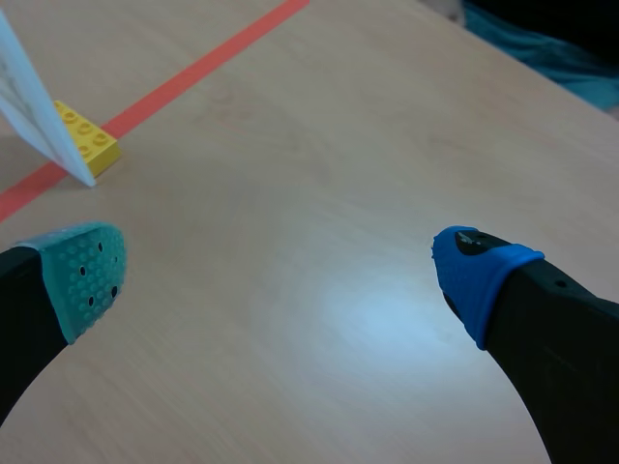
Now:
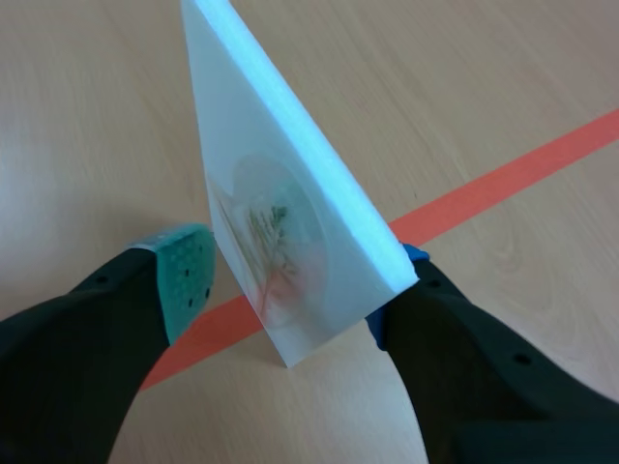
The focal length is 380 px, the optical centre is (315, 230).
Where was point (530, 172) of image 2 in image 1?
[238, 46]
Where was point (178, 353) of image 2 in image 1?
[21, 199]
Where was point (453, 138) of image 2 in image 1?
[181, 40]
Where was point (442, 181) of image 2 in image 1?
[178, 66]
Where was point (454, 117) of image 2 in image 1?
[180, 28]
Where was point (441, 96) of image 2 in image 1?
[169, 18]
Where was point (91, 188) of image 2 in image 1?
out of view
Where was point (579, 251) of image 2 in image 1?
[276, 80]
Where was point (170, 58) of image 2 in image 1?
out of view
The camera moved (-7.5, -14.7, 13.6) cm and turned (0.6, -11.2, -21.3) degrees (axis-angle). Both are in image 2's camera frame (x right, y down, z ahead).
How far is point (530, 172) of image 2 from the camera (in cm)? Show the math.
In image 1: (238, 46)
Lens distortion: small
With the camera's turn undone = (238, 46) rotated by (-0.6, 11.2, 21.3) degrees = (382, 50)
Shift in x = 382 - 530 = -148 px
Pixels from centre = 382 - 315 = 67 px
Depth = (focal length × move right - pixels from centre × move ahead) / shift = (380 × (-7.5) - 67 × 13.6) / (-148) = (-2850 - 911.2) / (-148) = -3761.2 / (-148) = 25.4 cm
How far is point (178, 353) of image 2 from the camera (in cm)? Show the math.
In image 1: (21, 199)
Lens distortion: small
With the camera's turn undone = (21, 199) rotated by (-0.6, 11.2, 21.3) degrees = (150, 126)
Shift in y = 126 - 353 = -227 px
Pixels from centre = 126 - 230 = -104 px
Depth = (focal length × move down - pixels from centre × move ahead) / shift = (380 × (-14.7) - (-104) × 13.6) / (-227) = (-5586 - (-1414.4)) / (-227) = -4171.6 / (-227) = 18.4 cm
